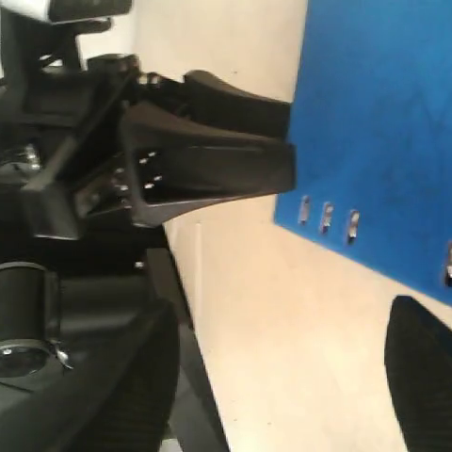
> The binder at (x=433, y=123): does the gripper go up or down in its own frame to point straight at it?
up
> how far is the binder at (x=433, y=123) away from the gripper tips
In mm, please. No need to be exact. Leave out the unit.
83
